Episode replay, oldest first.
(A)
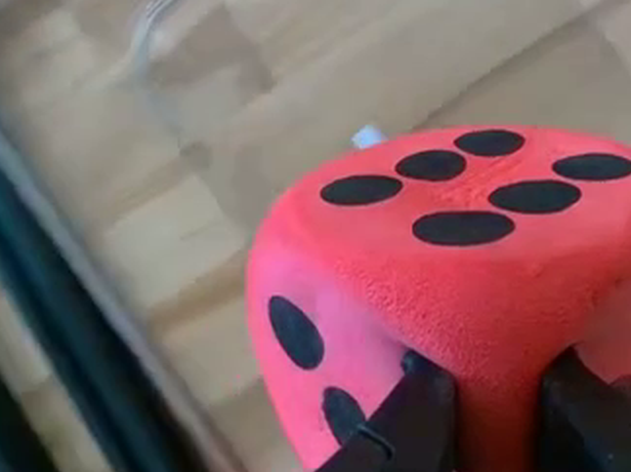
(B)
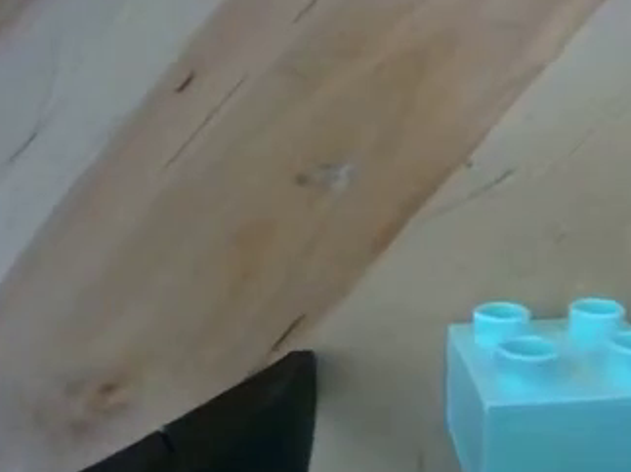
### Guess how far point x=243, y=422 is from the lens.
7.9 cm.

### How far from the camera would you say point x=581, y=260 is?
10.3 cm.

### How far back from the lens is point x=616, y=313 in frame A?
9.2 cm.

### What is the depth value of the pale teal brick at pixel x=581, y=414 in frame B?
7.4 cm.

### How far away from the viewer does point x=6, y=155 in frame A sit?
26.9 cm.

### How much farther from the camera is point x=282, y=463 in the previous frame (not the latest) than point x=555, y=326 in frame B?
14.5 cm.

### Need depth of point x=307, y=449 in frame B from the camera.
9.9 cm.

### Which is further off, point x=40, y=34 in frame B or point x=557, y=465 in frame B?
Point x=40, y=34 in frame B.

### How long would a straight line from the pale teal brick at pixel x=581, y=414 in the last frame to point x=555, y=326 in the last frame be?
2.7 cm.

